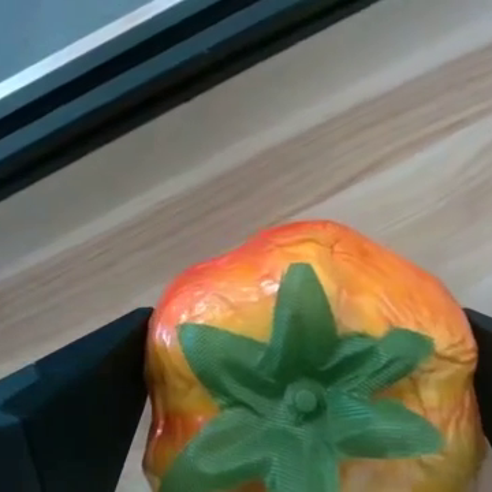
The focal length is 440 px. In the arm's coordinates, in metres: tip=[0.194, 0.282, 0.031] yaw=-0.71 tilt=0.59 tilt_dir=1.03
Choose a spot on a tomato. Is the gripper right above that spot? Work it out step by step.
Tomato: at (310, 357)
Spot straight below the gripper: (305, 328)
Error right in the picture ≈ 0.002 m
Error up in the picture ≈ -0.007 m
Picture right, in the arm's axes = (cos(yaw), sin(yaw)) = (cos(-0.71), sin(-0.71)) = (0.758, -0.652)
Picture up, in the arm's axes = (-sin(yaw), cos(yaw)) = (0.652, 0.758)
Move = error right × picture right + error up × picture up = 0.002 × (0.758, -0.652) + (-0.007) × (0.652, 0.758) = (-0.003, -0.007) m
New position = tip + move = (0.194, 0.282) + (-0.003, -0.007) = (0.191, 0.275) m
Distance to move = √((-0.003)² + (-0.007)²) = 0.008 m
Lined up (within 0.02 m)? 0.008 < 0.02, so yes
